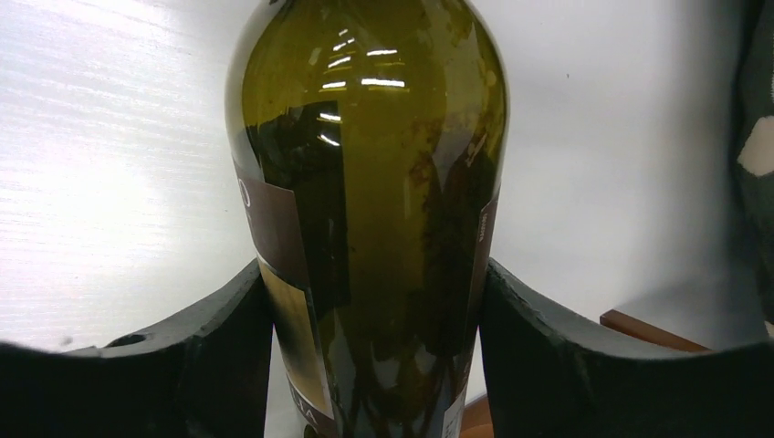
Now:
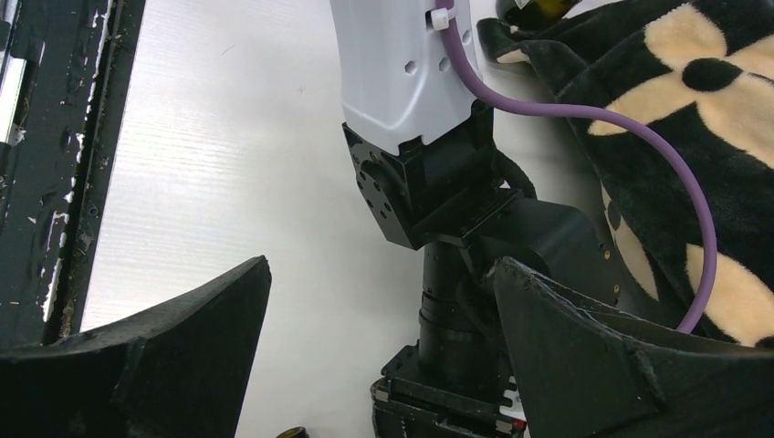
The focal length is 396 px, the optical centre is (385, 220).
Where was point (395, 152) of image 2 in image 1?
moved
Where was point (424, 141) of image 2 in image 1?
moved
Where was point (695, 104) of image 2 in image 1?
out of view
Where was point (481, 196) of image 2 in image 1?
moved
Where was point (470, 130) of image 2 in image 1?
moved
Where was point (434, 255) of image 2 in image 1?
moved
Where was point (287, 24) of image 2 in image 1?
out of view
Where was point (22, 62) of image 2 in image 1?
out of view
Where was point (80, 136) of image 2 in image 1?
out of view
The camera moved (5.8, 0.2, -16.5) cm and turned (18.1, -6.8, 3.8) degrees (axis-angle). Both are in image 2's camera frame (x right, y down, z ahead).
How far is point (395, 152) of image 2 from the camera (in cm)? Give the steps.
Match in image 1: it moved, so can't triangulate
Depth ≈ 19.4 cm
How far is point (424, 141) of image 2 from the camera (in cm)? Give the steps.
Match in image 1: it moved, so can't triangulate
Depth ≈ 19.3 cm
